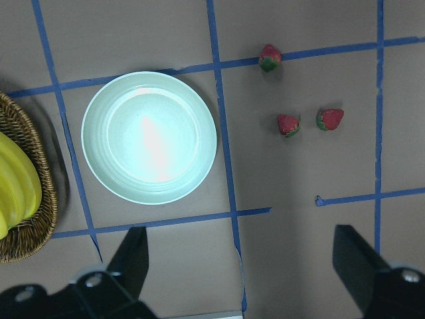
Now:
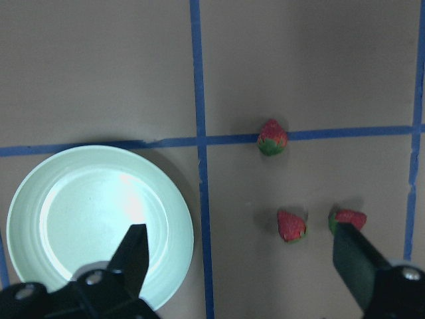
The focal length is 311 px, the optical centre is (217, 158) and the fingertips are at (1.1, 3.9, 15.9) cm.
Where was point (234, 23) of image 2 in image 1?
out of view
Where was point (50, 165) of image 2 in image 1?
[107, 89]
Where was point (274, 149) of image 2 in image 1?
[271, 64]
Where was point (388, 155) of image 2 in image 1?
[359, 66]
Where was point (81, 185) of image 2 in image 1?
[130, 105]
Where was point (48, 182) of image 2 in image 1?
[106, 104]
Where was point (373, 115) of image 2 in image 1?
[346, 36]
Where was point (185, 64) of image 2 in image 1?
[201, 6]
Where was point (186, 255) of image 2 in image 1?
[211, 152]
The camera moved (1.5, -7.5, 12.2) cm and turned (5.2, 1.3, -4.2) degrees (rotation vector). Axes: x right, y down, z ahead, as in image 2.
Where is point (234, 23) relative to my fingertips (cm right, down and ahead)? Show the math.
Same point in image 1: out of view, so can't triangulate
Estimated depth ≈ 31.7 cm
Right of the camera = (x − centre x) × depth ÷ focal length = (234 − 217) × 31.7 ÷ 311 = 1.7 cm
Down from the camera = (y − centre y) × depth ÷ focal length = (23 − 158) × 31.7 ÷ 311 = -13.8 cm
Offset = (right, down, depth) − fingertips = (1.7, -13.8, 31.7) − (1.1, 3.9, 15.9) = (0.6, -17.7, 15.8) cm
Would the fingertips close on that exact spot? no
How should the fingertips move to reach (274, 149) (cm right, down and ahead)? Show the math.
Same point in image 1: (271, 64)
Lens distortion: small
Corrected for the turn = (271, 64) rotated by (-5.2, -1.3, 4.2) degrees = (268, 98)
Parallax in y = 98 − 149 = -51 px
Pixels from centre = 98 − 158 = -60 px
Depth = (focal length × move down − pixels from centre × move ahead) ÷ parallax = (311 × (-7.5) − (-60) × 12.2) ÷ (-51) = (-2332.5 − (-732)) ÷ (-51) = -1600.5 ÷ (-51) = 31.4 cm
Right of the camera = (x − centre x) × depth ÷ focal length = (274 − 217) × 31.4 ÷ 311 = 5.8 cm
Down from the camera = (y − centre y) × depth ÷ focal length = (149 − 158) × 31.4 ÷ 311 = -0.9 cm
Offset = (right, down, depth) − fingertips = (5.8, -0.9, 31.4) − (1.1, 3.9, 15.9) = (4.7, -4.8, 15.5) cm
Would the fingertips close on that exact spot? no
